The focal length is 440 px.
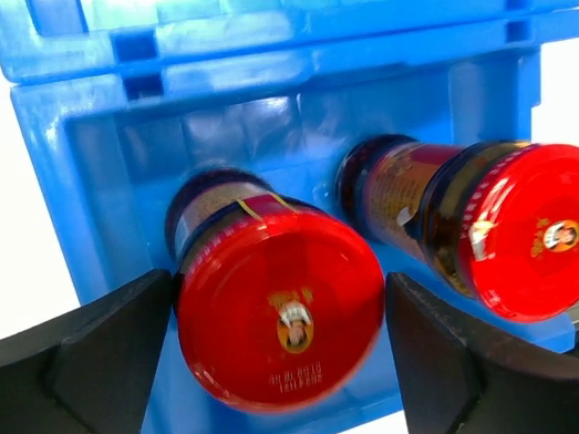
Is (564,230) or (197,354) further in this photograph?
(564,230)

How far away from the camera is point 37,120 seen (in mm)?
125

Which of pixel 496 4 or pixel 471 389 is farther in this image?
pixel 496 4

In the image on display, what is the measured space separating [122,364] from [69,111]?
7.4cm

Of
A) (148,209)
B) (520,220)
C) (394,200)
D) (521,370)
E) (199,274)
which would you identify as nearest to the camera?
(521,370)

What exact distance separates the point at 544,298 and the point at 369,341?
70mm

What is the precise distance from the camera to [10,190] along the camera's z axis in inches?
8.91

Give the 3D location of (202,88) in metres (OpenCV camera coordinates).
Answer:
(-0.027, -0.040, 0.135)

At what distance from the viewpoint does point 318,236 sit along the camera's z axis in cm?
12.4

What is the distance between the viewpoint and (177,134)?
240 mm

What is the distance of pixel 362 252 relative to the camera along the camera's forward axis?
0.130 metres

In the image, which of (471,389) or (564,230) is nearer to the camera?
(471,389)

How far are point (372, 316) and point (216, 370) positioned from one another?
5.0 cm

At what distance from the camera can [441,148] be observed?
19.3cm

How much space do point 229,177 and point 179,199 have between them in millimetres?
31

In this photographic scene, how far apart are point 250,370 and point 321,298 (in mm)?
30

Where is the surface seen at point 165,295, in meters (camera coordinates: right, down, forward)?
(-0.041, 0.026, 0.142)

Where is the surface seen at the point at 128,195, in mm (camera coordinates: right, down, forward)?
(-86, -11, 234)

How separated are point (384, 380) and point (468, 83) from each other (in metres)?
0.182

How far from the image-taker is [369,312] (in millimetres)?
134

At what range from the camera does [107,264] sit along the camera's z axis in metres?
0.142

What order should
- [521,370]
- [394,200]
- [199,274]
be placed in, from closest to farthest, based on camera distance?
[521,370] → [199,274] → [394,200]

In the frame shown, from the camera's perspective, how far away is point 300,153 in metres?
0.261
